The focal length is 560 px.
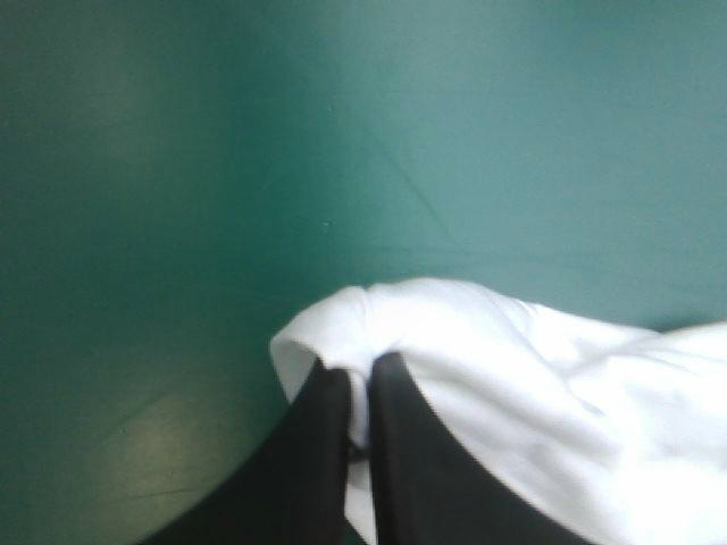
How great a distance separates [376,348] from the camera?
0.116 meters

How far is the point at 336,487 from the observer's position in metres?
0.074

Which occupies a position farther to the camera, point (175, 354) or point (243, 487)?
point (175, 354)

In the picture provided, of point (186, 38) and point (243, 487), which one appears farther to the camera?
point (186, 38)

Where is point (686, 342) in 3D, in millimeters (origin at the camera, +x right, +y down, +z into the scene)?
(108, 32, 188)

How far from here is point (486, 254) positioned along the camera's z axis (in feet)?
0.711

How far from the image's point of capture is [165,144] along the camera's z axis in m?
0.234

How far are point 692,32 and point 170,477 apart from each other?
0.871 ft

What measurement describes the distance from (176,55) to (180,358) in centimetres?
12.7

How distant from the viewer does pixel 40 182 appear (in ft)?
0.775

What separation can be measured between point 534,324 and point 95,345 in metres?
0.168

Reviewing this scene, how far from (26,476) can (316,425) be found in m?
0.189

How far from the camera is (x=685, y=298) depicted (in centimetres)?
20.8

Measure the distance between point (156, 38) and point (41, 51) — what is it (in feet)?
0.168

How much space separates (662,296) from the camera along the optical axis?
20.9 cm

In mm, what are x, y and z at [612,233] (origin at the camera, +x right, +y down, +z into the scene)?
(96, -4, 214)

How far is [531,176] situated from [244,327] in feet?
0.415

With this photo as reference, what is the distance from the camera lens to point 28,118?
24.2 centimetres

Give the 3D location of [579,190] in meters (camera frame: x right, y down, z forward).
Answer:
(0.085, -0.021, 0.218)

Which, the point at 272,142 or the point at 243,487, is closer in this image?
the point at 243,487

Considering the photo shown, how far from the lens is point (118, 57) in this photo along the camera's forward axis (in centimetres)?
24.2
